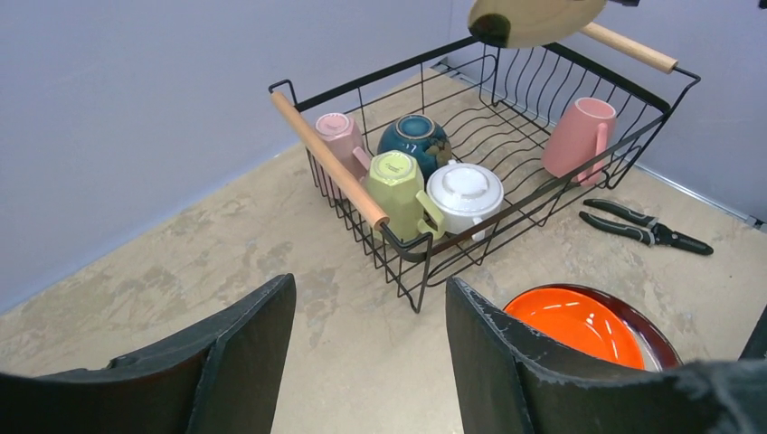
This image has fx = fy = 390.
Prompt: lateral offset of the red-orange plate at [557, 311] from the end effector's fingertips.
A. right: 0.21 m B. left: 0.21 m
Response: A

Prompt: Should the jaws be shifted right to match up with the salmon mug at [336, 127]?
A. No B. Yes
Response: A

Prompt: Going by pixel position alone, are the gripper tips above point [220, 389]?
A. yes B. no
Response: A

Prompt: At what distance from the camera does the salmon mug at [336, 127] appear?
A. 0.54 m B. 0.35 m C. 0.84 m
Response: A

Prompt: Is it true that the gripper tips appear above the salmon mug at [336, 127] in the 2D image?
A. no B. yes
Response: A

